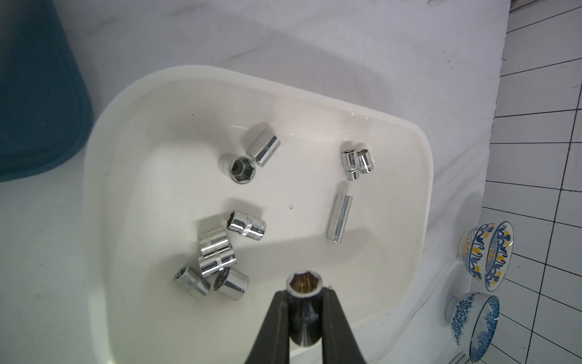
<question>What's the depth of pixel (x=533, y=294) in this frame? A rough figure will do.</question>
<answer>Around 42 centimetres</answer>
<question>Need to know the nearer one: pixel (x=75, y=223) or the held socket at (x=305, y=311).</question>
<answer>The held socket at (x=305, y=311)</answer>
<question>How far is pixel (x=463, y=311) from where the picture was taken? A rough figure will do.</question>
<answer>Around 37 centimetres</answer>
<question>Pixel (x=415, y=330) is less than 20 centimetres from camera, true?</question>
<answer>No</answer>
